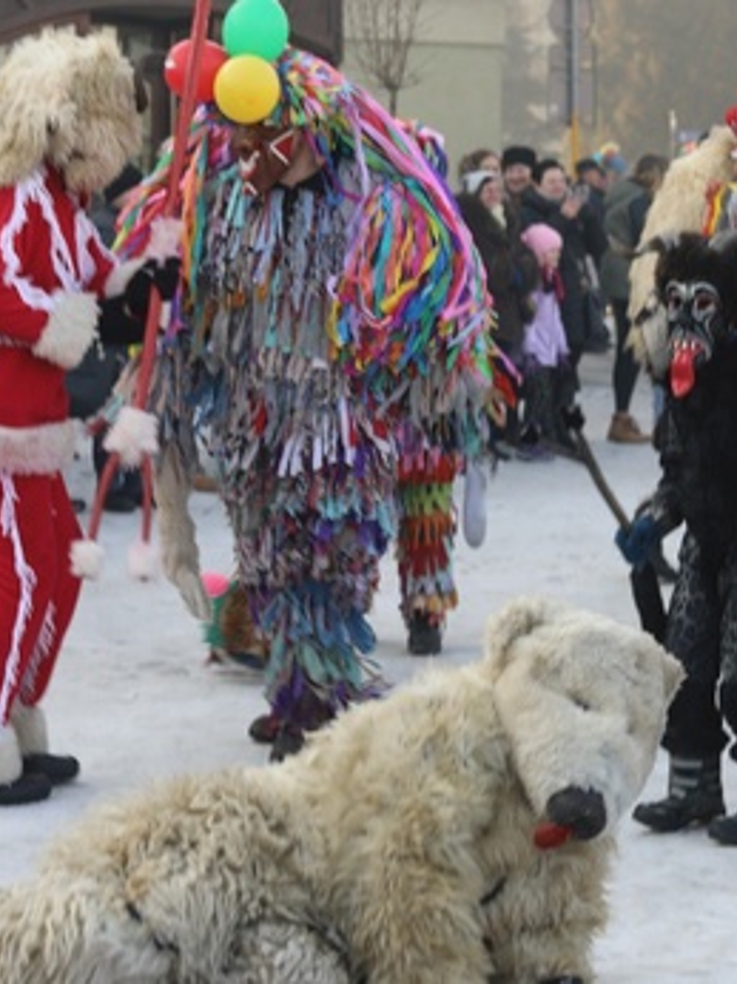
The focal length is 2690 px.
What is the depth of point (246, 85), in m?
7.12
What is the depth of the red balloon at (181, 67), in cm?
720.3
